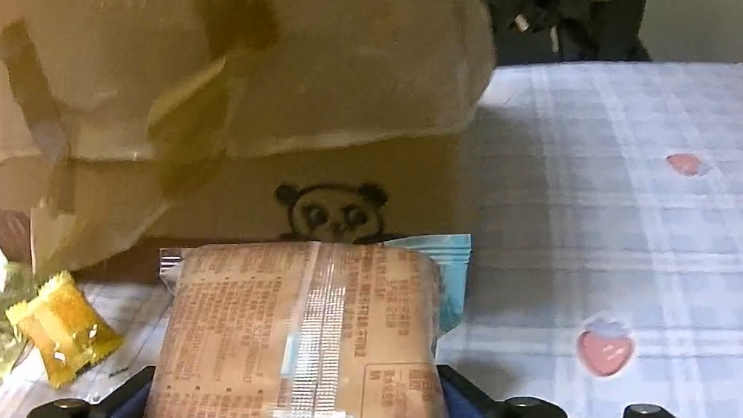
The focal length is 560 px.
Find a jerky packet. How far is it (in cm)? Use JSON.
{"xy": [296, 405], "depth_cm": 11.9}
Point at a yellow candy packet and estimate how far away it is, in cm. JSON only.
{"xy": [69, 335], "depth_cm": 26.5}
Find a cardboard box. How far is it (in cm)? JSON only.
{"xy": [213, 17], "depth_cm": 18.1}
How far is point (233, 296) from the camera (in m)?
0.145
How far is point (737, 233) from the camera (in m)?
0.224
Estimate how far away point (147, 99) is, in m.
0.210
